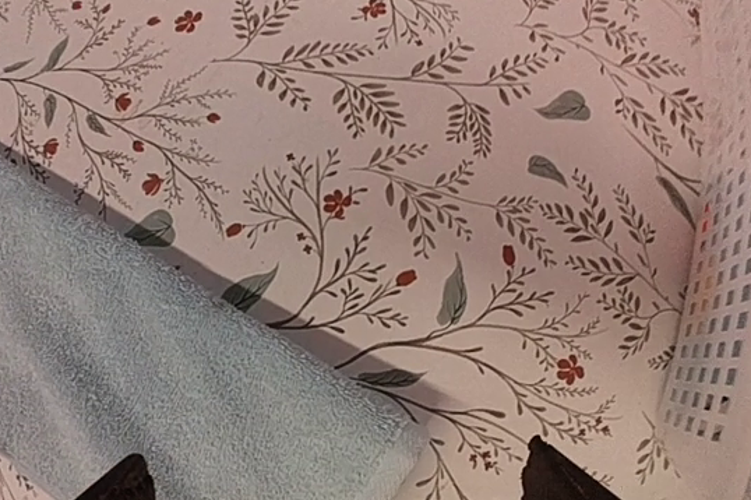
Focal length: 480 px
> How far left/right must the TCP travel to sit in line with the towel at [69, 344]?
That's 13.8 cm to the left.
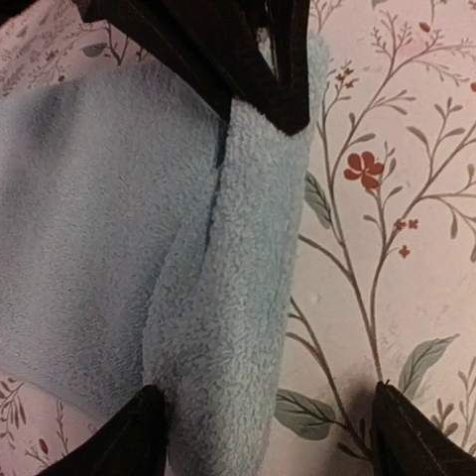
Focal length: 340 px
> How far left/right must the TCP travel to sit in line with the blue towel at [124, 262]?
That's 5.7 cm to the left.
